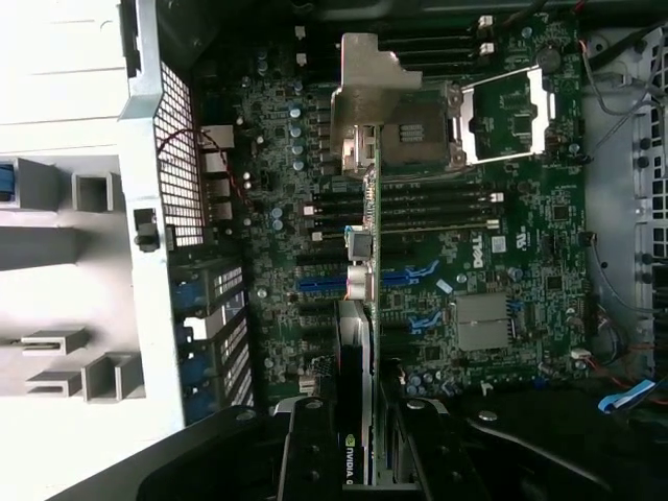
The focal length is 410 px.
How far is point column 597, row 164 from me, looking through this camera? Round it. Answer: 0.35 metres or so.
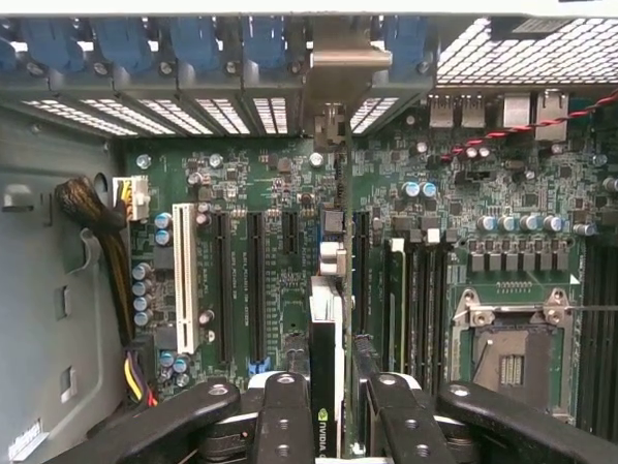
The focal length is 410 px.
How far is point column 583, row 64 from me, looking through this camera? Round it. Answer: 0.17 metres or so.
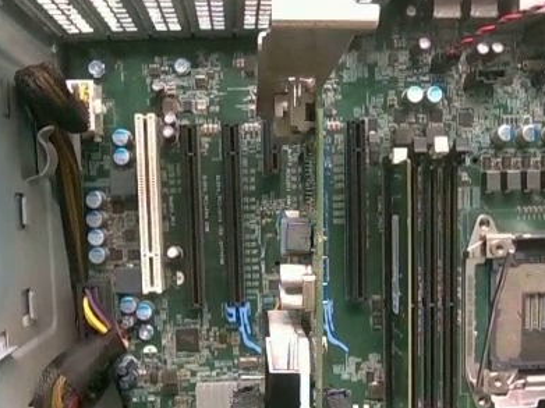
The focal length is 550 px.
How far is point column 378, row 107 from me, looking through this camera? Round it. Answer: 0.28 metres or so.
